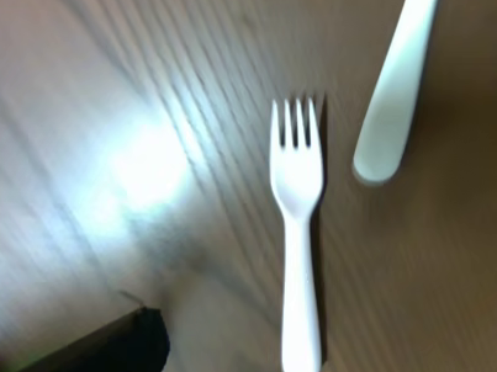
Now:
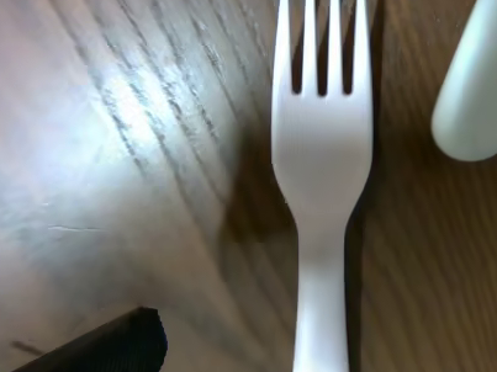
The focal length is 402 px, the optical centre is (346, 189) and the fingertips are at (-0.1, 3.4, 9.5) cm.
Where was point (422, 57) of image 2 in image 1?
[349, 132]
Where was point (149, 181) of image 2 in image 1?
[204, 194]
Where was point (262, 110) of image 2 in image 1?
[265, 156]
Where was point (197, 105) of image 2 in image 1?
[231, 152]
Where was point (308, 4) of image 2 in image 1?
[286, 106]
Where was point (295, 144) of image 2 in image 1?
[282, 173]
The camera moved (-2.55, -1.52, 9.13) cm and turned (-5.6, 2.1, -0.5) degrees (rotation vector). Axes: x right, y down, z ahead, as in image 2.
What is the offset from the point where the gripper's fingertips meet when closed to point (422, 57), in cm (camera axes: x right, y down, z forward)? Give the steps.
In image 1: (349, 132)
Lens distortion: small
Corrected for the turn = (349, 132) rotated by (5.6, -2.1, 0.5) degrees = (335, 91)
Parallax in x = 335 - 422 = -87 px
Pixels from centre = 335 - 346 = -11 px
Depth = (focal length * move right - pixels from centre * move ahead) / parallax = (402 * (-2.55) - (-11) * 9.13) / (-87) = (-1025.1 - (-100.43)) / (-87) = -924.67 / (-87) = 10.6 cm
Right of the camera = (x - centre x) * depth / focal length = (422 - 346) * 10.6 / 402 = 2.0 cm
Down from the camera = (y - centre y) * depth / focal length = (57 - 189) * 10.6 / 402 = -3.5 cm
From the fingertips = (right, down, depth) - fingertips = (2.0, -3.5, 10.6) - (-0.1, 3.4, 9.5) = (2.1, -6.9, 1.1) cm
Would the fingertips close on that exact spot? no
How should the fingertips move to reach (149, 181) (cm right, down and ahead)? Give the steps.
In image 1: (204, 194)
Lens distortion: small
Corrected for the turn = (204, 194) rotated by (5.6, -2.1, 0.5) degrees = (187, 153)
Parallax in x = 187 - 149 = 38 px
Pixels from centre = 187 - 346 = -159 px
Depth = (focal length * move right - pixels from centre * move ahead) / parallax = (402 * (-2.55) - (-159) * 9.13) / 38 = (-1025.1 - (-1451.67)) / 38 = 426.57 / 38 = 11.2 cm
Right of the camera = (x - centre x) * depth / focal length = (149 - 346) * 11.2 / 402 = -5.5 cm
Down from the camera = (y - centre y) * depth / focal length = (181 - 189) * 11.2 / 402 = -0.2 cm
From the fingertips = (right, down, depth) - fingertips = (-5.5, -0.2, 11.2) - (-0.1, 3.4, 9.5) = (-5.4, -3.6, 1.7) cm
Would the fingertips close on that exact spot? no
